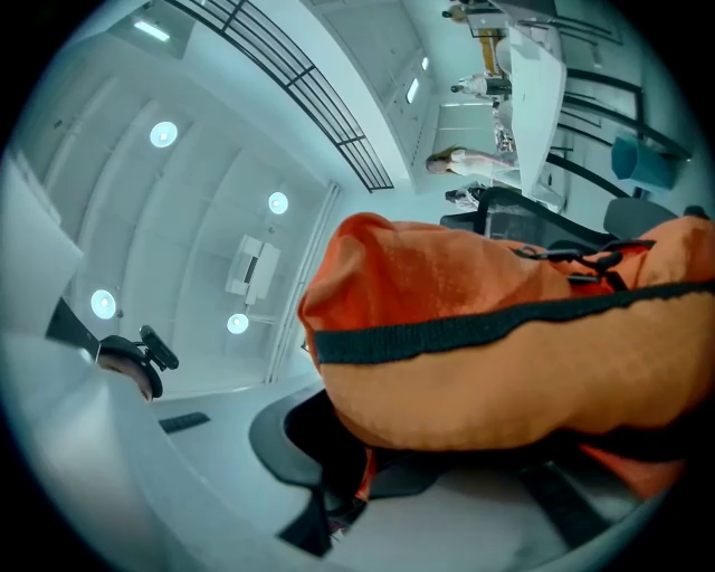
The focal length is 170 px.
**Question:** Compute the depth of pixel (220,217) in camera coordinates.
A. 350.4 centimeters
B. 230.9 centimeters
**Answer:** A

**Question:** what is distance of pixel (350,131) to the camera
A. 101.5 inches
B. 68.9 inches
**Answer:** A

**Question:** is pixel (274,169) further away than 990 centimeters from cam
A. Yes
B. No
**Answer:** B

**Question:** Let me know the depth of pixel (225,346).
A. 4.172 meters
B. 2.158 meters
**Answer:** A

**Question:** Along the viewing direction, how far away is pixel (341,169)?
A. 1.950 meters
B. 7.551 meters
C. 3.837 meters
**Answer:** C

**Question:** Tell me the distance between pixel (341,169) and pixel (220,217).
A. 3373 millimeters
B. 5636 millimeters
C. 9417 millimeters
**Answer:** A

